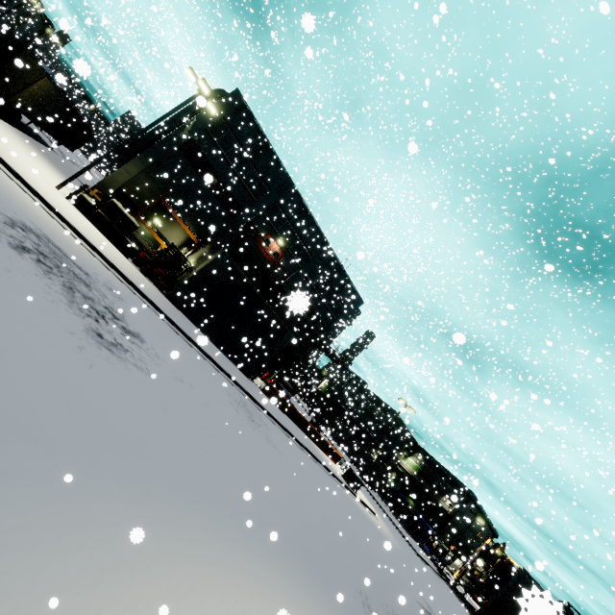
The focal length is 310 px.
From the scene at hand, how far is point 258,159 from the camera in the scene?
27953 mm

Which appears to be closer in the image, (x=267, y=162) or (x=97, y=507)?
(x=97, y=507)

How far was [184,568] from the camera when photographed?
15.6ft

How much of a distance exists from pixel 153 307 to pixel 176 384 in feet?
22.2

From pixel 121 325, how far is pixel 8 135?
14772mm

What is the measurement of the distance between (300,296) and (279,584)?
757 centimetres

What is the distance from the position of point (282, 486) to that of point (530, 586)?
331 inches

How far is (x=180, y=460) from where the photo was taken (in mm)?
7008

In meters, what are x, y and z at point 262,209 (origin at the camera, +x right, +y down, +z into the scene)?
(-4.25, -9.27, 29.23)

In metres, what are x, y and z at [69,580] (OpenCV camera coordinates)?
(-2.53, 2.91, 3.28)

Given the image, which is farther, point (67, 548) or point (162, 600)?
point (162, 600)

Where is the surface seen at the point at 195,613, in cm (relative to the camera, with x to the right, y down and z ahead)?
(-157, 429, 431)

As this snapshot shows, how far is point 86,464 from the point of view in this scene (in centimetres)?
462

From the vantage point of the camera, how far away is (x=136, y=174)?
24188mm

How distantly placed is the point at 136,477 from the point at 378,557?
17.5 m

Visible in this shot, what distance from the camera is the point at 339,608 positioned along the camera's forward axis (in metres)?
8.30

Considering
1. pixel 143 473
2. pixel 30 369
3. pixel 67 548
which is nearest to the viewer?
pixel 67 548

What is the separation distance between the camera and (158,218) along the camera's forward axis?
2581 cm

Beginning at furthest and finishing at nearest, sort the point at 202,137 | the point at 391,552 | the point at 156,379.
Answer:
the point at 202,137 → the point at 391,552 → the point at 156,379

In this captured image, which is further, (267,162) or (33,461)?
(267,162)

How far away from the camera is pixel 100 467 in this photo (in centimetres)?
482

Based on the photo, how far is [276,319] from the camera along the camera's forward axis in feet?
79.7

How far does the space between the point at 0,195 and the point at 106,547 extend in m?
11.4
